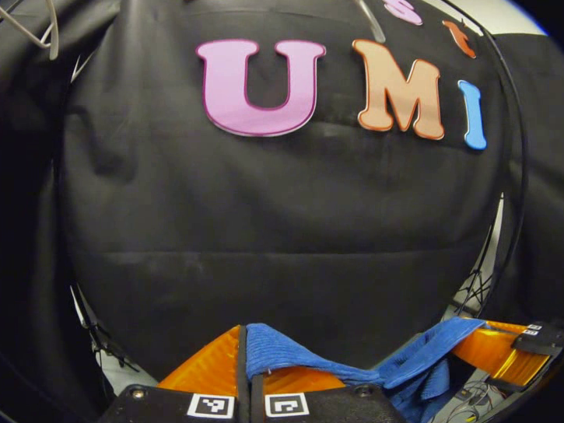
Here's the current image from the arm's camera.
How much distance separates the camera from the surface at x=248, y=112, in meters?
0.494
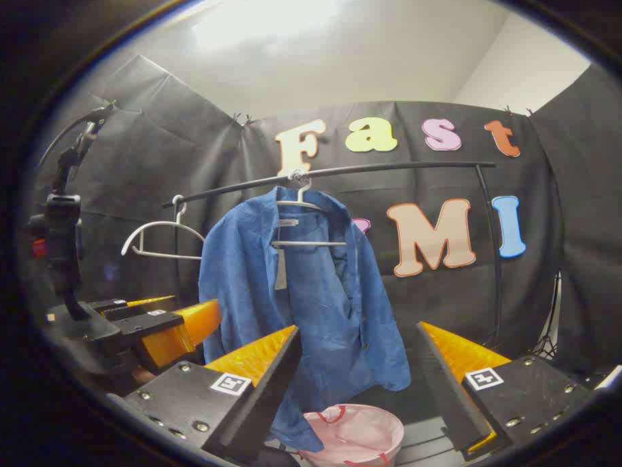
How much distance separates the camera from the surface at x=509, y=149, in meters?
0.657
